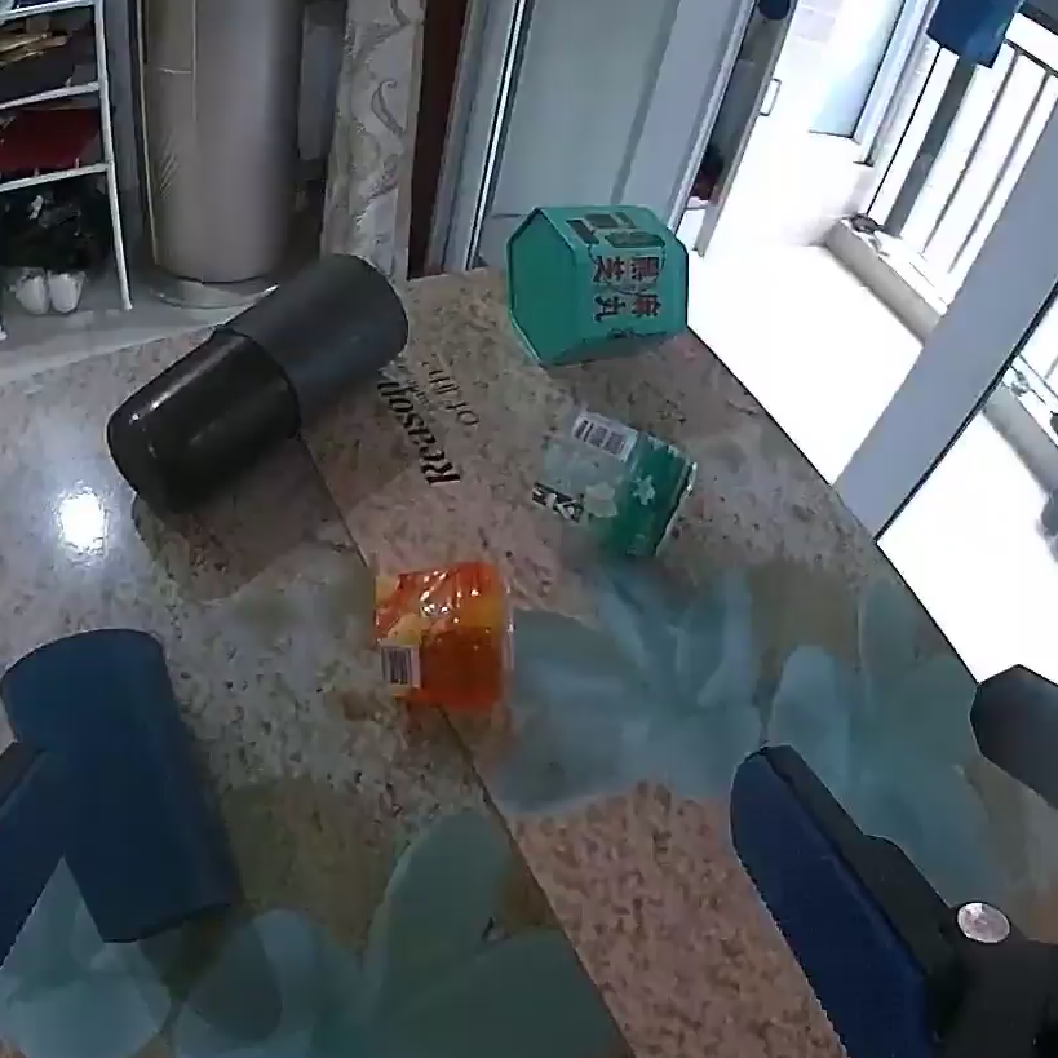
Question: If the orange packet near (445, 636) were pushed sideways until it fit snugly against the dark blue cup, which way would it travel in the photo, right or left?
Answer: left

Question: Pick the item nearer the photo's left edge: the green packet near (616, 479) or the dark blue cup?
Answer: the dark blue cup

Question: Starting your eye at the green packet near (616, 479) in the image and moving it to the orange packet near (445, 636), does your gaze move right or left?
Answer: left

Question: Suppose a depth-based mist overlay is applied to the picture. Which of the dark blue cup or the green packet near (616, 479) would be hidden more by the mist?
Answer: the green packet

Question: Sweeping your gaze up the frame from its lower edge, which would you notice first, the dark blue cup or the green packet near (616, 479)?
Answer: the dark blue cup

